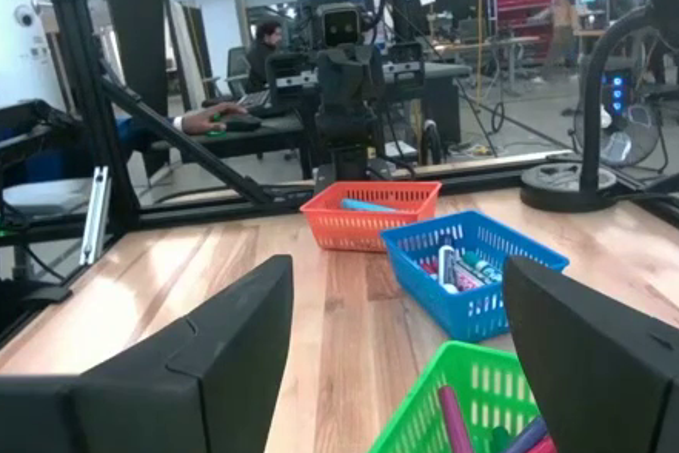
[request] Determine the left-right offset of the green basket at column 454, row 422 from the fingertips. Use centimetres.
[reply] right by 4.2
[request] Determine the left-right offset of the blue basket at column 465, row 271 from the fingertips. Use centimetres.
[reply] right by 9.1
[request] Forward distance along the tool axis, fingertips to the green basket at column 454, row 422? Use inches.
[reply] 4.2
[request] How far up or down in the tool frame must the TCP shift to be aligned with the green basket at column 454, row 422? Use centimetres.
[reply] down by 15.4
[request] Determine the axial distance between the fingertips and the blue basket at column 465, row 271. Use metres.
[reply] 0.310
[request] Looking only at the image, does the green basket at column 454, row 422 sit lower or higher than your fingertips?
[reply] lower
